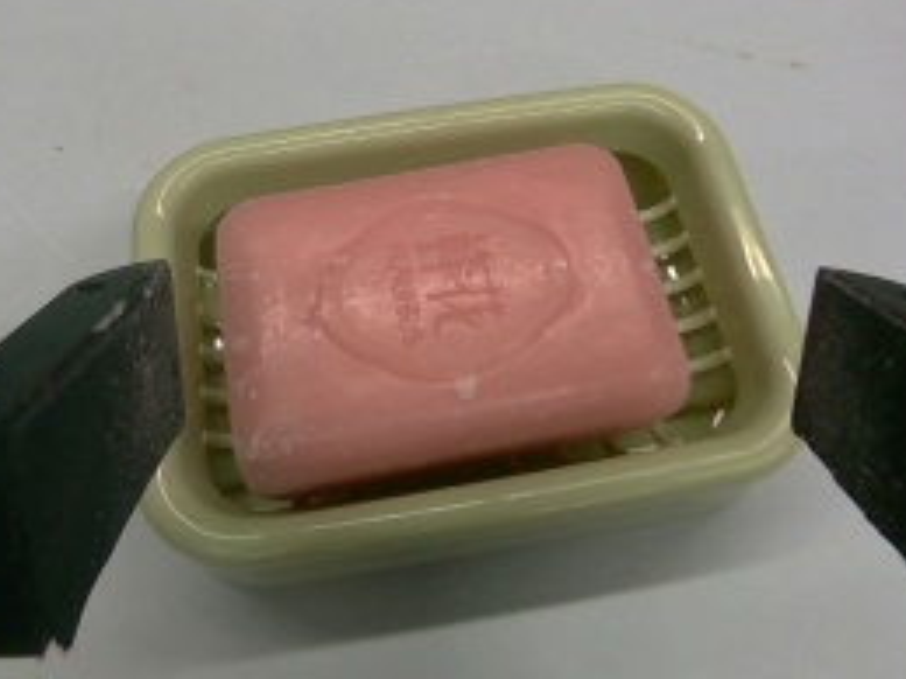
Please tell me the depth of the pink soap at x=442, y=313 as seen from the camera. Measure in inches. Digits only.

5.0

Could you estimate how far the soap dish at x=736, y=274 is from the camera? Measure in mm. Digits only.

145

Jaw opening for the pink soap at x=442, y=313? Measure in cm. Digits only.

5.0

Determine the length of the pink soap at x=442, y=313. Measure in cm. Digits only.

7.5

